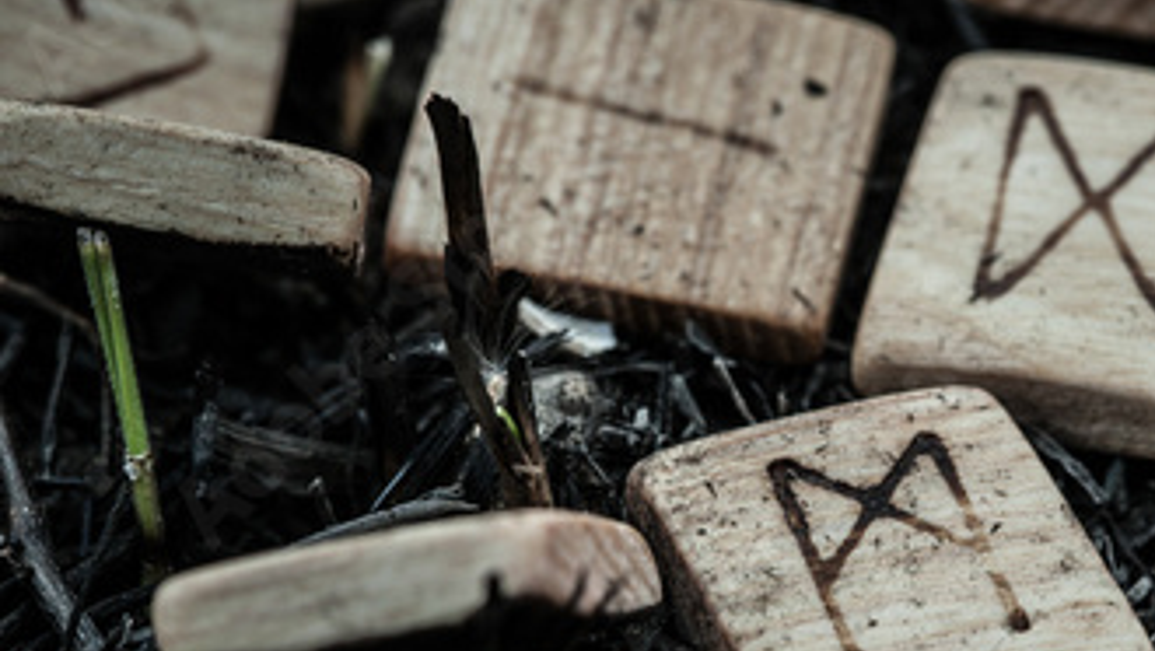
Input: longest dimension the green sprout at [124, 393]
(Unit: centimeters)
Output: 2.2 centimetres
Input: How much length does the blank wooden tile edge at [400, 586] have, in centimeters?
Output: 2.7 centimetres
Input: Looking at this photo, what's the depth of the blank wooden tile edge at [400, 586], in centimeters?
Output: 15.3 centimetres
Input: Find the distance between the green sprout at [124, 393] and the camera. (Unit: centimeters)
Output: 18.2 centimetres
